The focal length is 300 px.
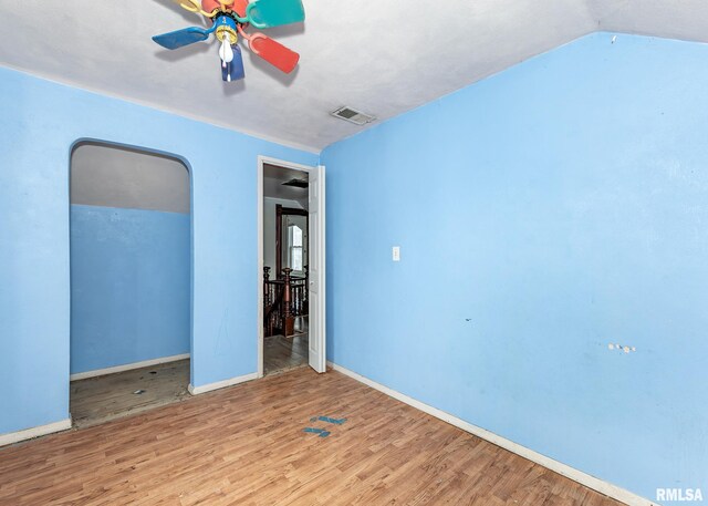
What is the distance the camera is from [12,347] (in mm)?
2264

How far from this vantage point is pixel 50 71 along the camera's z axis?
2.28 metres

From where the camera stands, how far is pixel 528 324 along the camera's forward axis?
2.12m

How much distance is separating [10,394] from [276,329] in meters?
3.33

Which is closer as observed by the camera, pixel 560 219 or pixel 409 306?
pixel 560 219

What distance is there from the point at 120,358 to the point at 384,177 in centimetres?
385

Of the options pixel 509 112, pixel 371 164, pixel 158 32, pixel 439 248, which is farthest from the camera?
pixel 371 164

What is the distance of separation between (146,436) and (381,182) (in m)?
3.02

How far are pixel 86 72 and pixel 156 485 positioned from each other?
9.63 ft

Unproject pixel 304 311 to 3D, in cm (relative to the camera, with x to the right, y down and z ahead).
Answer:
(-106, 126, 652)

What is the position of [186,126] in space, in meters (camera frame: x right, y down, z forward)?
(-1.68, -1.26, 3.04)

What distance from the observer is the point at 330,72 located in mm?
2268

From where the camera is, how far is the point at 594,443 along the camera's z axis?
184 cm

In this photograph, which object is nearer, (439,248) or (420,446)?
(420,446)

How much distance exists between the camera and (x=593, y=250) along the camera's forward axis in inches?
72.8

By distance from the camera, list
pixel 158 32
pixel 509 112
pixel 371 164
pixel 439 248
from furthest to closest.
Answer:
pixel 371 164, pixel 439 248, pixel 509 112, pixel 158 32

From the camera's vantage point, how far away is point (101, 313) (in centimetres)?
360

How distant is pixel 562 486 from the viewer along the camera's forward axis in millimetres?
1851

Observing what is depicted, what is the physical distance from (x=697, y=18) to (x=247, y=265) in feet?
12.0

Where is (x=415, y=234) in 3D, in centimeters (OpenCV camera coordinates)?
(58, -18, 287)

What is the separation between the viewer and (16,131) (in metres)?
2.27

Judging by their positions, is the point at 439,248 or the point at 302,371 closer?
the point at 439,248

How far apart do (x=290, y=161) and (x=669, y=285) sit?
355cm
